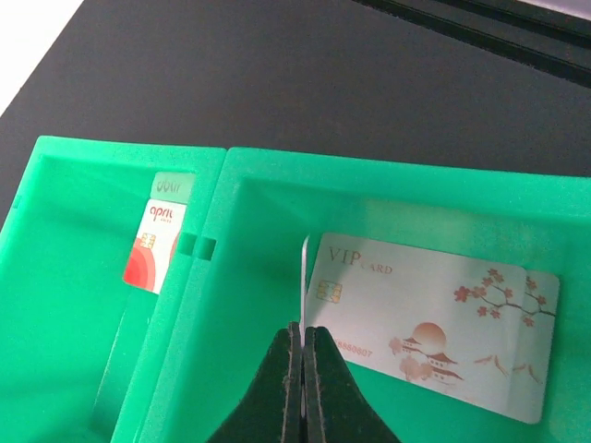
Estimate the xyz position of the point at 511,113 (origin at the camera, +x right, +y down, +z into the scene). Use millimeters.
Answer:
(101, -50, 164)

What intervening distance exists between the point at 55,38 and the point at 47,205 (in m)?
0.301

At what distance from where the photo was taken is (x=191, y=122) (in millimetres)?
253

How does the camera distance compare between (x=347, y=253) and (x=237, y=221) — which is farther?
(x=347, y=253)

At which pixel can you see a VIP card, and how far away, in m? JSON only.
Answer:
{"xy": [434, 333], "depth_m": 0.145}

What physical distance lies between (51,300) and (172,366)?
4.77 inches

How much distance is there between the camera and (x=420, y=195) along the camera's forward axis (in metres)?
0.092

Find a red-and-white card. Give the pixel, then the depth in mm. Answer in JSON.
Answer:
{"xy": [155, 247], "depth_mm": 217}

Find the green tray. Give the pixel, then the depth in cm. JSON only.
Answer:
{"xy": [210, 197], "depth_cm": 12.1}

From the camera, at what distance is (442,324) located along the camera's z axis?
0.475 ft

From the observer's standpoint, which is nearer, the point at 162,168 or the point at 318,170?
the point at 318,170

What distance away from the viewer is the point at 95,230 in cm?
20.5

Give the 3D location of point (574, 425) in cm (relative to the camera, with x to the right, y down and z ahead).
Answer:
(8.7, 6.2, 11.1)

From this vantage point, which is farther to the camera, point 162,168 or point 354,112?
point 354,112

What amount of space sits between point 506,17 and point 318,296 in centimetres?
17.0

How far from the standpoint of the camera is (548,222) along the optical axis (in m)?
0.082

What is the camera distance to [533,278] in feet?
0.444

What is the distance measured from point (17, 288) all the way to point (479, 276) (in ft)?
0.692

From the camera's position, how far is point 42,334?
0.612 ft

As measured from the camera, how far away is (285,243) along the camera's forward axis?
0.481 ft
